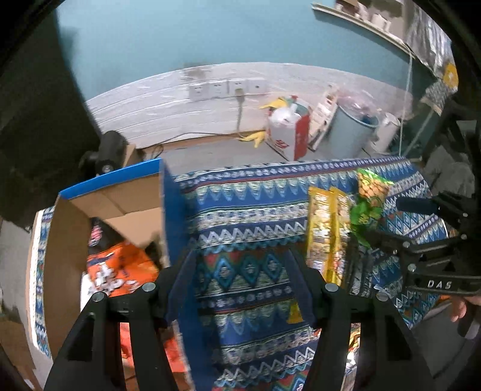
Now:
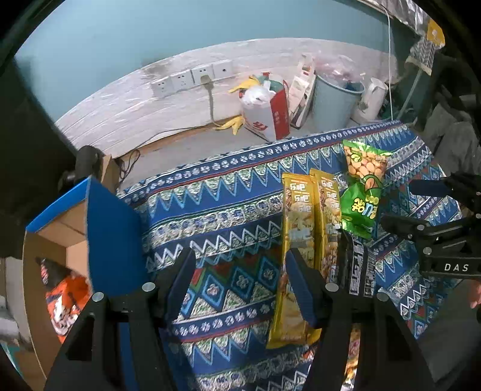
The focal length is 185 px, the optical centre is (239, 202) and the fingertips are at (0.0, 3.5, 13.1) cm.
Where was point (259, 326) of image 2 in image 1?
[283, 303]
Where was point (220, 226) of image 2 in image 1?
[259, 220]
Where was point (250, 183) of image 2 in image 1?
[284, 190]
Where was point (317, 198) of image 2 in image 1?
[334, 209]
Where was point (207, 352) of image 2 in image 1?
[239, 322]
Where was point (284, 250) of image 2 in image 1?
[309, 243]
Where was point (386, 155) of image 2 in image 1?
[389, 184]
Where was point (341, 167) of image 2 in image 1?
[353, 188]
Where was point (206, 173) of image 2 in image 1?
[250, 176]
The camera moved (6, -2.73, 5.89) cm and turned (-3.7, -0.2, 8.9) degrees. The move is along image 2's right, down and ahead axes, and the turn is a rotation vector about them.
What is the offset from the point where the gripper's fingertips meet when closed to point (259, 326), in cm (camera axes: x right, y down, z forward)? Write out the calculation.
Same point in image 1: (283, 303)
Lens distortion: too large to triangulate
Depth by eye ≈ 18.1 cm
Right of the camera ≈ 2.4 cm
Down from the camera ≈ 14.5 cm
From the fingertips = (right, down, depth) − fingertips = (2.4, 14.5, 18.1) − (0.0, 3.5, 13.1) = (2.4, 11.0, 5.0) cm
Between the fingers? no
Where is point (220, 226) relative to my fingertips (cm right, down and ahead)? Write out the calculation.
Same point in image 1: (259, 220)
Lens distortion: small
Without the rotation = (259, 220) rotated by (3.7, 0.2, -8.9) degrees = (261, 205)
Shift in x = 261 − 220 = 41 px
Pixels from centre = 261 − 239 = 22 px
Depth = (focal length × move right − pixels from centre × move ahead) / shift = (185 × 6 − 22 × 5.89) / 41 = (1110 − 129.58) / 41 = 980.42 / 41 = 23.9 cm
Right of the camera = (x − centre x) × depth / focal length = (220 − 239) × 23.9 / 185 = -2.5 cm
Down from the camera = (y − centre y) × depth / focal length = (226 − 202) × 23.9 / 185 = 3.1 cm
From the fingertips = (right, down, depth) − fingertips = (-2.5, 3.1, 23.9) − (0.0, 3.5, 13.1) = (-2.5, -0.4, 10.8) cm
Between the fingers? no
